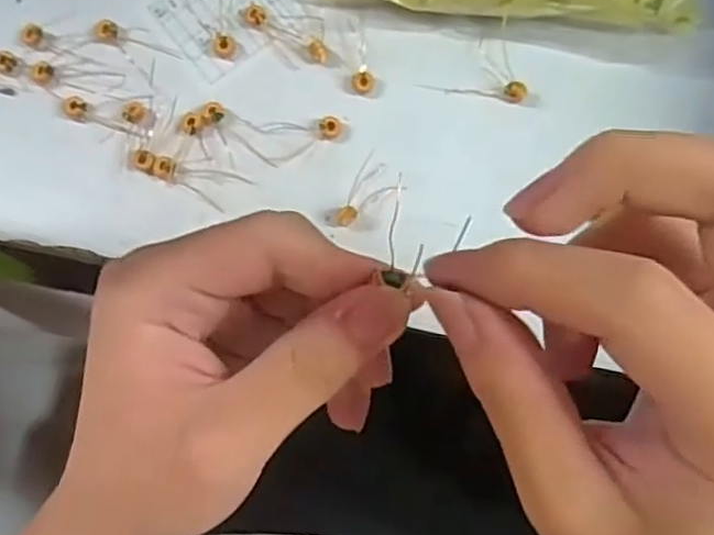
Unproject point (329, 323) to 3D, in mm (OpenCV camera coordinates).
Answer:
(-7, 15, 190)

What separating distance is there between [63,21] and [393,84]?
180 millimetres

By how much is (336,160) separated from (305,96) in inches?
1.59

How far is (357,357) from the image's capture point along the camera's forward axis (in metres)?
0.195

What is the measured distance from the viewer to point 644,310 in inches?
5.63

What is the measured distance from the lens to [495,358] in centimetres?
16.2

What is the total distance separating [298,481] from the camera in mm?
432

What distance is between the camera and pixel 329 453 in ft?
1.452

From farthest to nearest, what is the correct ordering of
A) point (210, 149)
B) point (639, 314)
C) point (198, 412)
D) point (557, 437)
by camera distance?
point (210, 149)
point (198, 412)
point (557, 437)
point (639, 314)

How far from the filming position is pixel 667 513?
0.528 ft

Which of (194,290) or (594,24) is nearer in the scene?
(194,290)

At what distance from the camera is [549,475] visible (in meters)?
0.168

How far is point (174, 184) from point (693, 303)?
28.3 centimetres

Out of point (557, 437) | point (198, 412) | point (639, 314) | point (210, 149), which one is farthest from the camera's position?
point (210, 149)

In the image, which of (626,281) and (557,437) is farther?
(557,437)

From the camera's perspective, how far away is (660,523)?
16.2 centimetres

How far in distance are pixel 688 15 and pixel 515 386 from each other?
11.69 inches

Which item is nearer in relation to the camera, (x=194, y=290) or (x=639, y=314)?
(x=639, y=314)

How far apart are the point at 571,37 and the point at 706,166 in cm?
27.4

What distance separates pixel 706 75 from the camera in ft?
1.263

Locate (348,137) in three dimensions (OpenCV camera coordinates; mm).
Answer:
(-5, -68, 377)

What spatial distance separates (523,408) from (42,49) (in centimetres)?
33.2

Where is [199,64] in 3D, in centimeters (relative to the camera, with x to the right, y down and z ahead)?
(-8.4, -10.9, 38.5)
